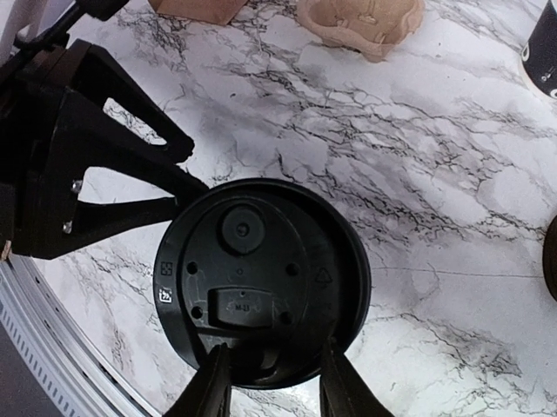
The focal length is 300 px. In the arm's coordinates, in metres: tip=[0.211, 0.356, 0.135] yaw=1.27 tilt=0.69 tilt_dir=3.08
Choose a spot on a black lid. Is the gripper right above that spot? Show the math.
Black lid: pixel (262, 268)
Where the gripper would land: (274, 358)
Gap right in the image ≈ -0.004 m
Gap up in the image ≈ 0.031 m
Image right, in the arm's axes = (cos(yaw), sin(yaw)) = (cos(1.27), sin(1.27)) = (0.296, 0.955)
Image up, in the arm's axes = (-sin(yaw), cos(yaw)) = (-0.955, 0.296)
Move = gap right × image right + gap up × image up = -0.004 × (0.296, 0.955) + 0.031 × (-0.955, 0.296) = (-0.031, 0.005) m
Target = tip + move = (0.211, 0.356) + (-0.031, 0.005) = (0.180, 0.361) m
Length of the move = √((-0.031)² + 0.005²) = 0.031 m
Lined up (within 0.02 m)? 0.031 ≥ 0.02, so no
